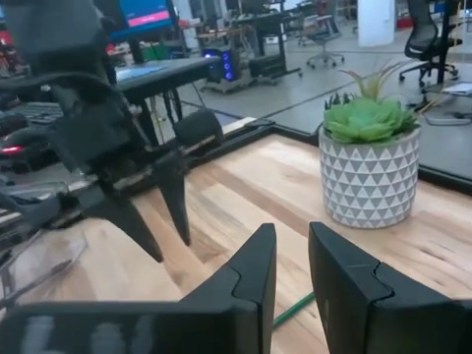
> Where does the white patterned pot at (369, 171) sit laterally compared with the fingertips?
Right: 12.2 cm.
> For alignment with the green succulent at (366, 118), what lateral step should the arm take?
Right: 11.8 cm.
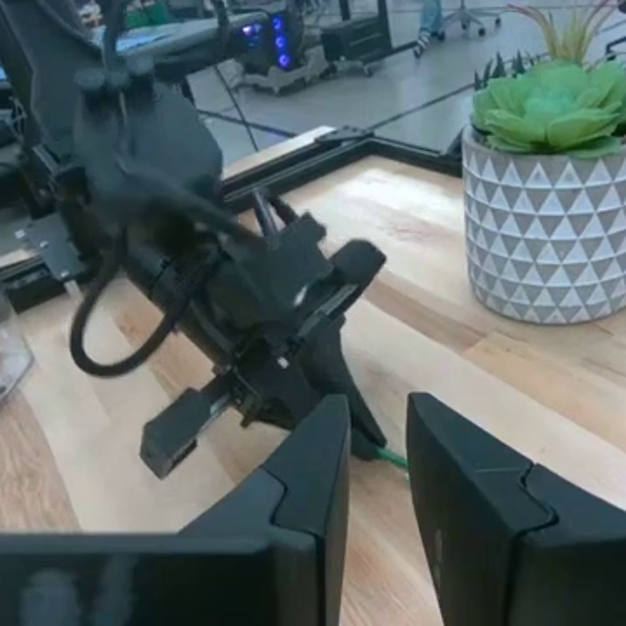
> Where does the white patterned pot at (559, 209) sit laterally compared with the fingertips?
Right: 13.6 cm.
